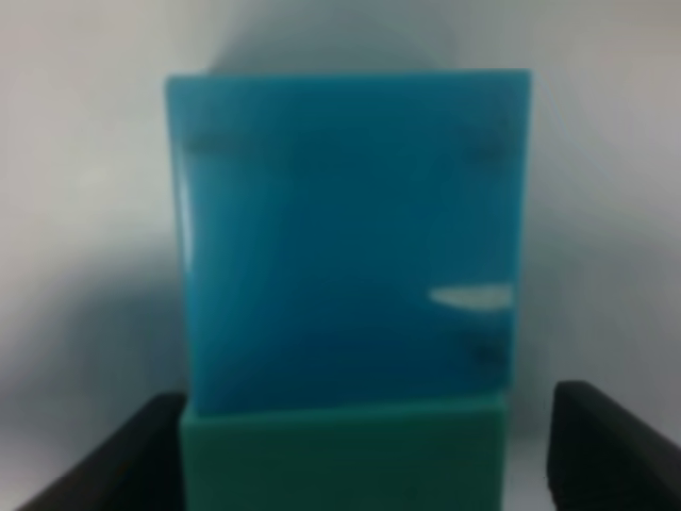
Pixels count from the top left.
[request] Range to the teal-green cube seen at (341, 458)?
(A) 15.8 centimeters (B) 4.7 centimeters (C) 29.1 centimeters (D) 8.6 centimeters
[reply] (D)
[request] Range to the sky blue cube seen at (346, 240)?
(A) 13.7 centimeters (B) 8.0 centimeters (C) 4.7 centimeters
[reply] (B)
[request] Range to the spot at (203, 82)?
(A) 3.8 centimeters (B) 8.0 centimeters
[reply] (B)
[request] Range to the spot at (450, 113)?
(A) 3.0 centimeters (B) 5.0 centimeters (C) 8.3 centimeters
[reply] (C)
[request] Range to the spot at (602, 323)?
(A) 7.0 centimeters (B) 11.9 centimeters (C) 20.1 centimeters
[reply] (B)
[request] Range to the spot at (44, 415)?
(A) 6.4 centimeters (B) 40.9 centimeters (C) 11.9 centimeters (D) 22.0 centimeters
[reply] (C)
